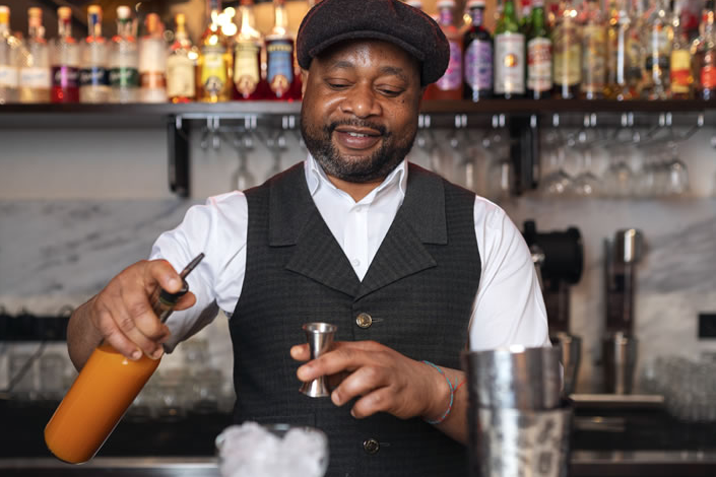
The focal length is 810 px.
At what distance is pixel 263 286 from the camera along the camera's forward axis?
139 cm

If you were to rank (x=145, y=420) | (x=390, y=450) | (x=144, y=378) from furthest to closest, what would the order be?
(x=145, y=420)
(x=390, y=450)
(x=144, y=378)

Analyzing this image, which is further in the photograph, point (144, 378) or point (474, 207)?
point (474, 207)

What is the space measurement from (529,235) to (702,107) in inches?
23.9

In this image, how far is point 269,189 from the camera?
1496 mm

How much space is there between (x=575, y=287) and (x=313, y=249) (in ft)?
5.06

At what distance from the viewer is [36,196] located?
106 inches

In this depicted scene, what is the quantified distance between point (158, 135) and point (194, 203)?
0.84 feet

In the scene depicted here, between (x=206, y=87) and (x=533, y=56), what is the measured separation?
0.96 m

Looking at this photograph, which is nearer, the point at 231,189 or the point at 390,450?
the point at 390,450

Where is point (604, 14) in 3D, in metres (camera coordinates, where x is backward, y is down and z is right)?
(-2.60, -0.72, 0.79)

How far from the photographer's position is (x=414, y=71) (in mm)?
1416

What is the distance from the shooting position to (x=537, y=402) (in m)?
0.71

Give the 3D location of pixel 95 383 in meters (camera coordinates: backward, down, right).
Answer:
(-1.01, 0.18, -0.33)

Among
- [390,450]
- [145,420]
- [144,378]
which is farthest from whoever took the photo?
[145,420]

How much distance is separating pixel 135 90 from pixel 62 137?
18.9 inches

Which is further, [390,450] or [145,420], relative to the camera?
[145,420]

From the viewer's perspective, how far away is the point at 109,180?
8.86ft

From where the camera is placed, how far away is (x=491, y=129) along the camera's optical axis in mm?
2627

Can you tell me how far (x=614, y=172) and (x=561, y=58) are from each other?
40 cm

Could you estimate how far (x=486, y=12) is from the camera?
2680 mm

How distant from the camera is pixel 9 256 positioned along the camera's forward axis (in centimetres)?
269

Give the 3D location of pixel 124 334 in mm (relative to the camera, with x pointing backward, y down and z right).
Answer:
(-976, 117, -284)
